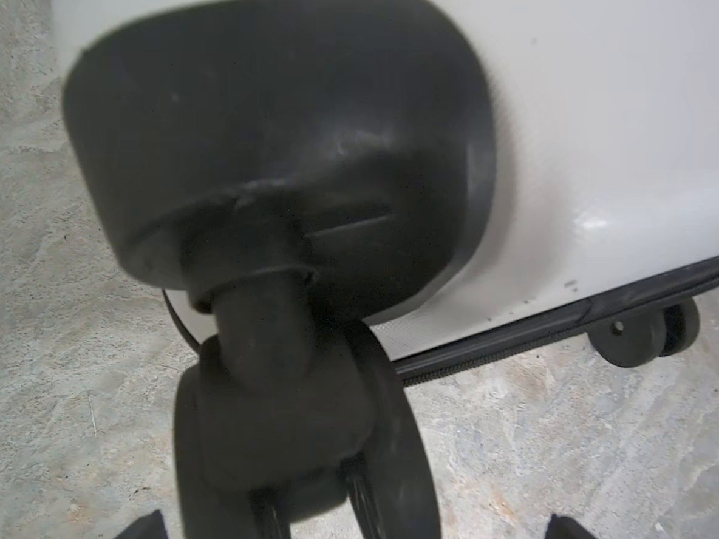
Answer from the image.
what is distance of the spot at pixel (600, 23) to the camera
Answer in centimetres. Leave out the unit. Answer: 8.8
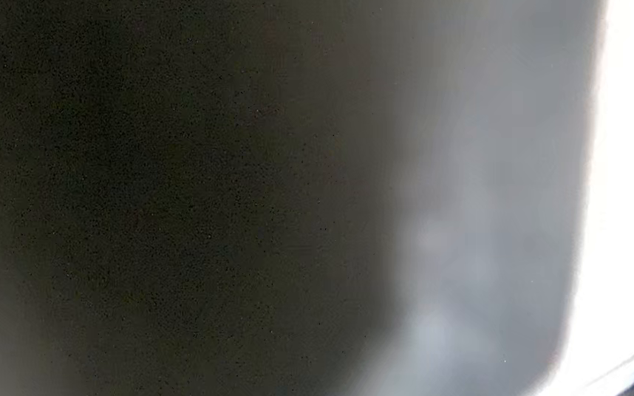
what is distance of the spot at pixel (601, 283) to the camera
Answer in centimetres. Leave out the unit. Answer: 36.2
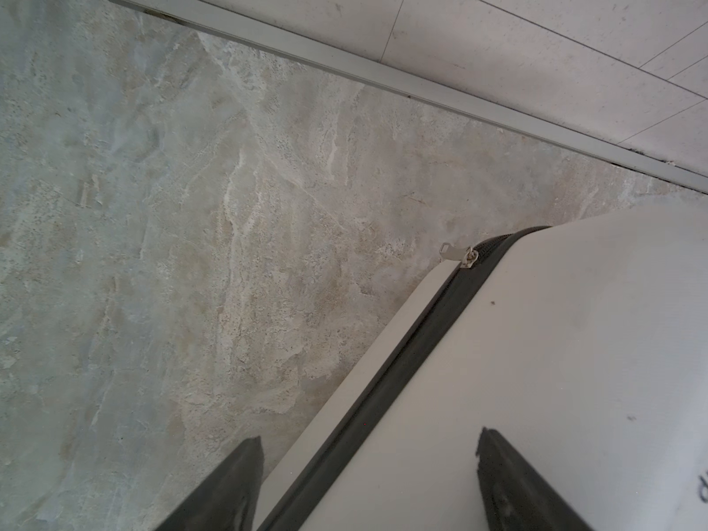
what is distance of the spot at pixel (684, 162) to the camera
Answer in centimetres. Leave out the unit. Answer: 40.1
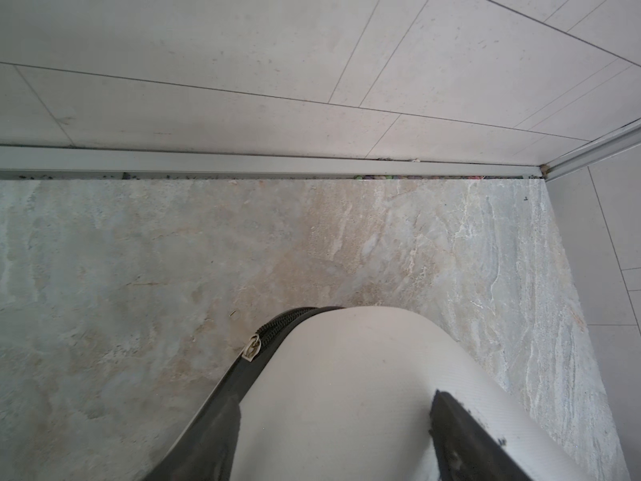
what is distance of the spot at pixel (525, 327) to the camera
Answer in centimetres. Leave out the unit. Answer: 42.3
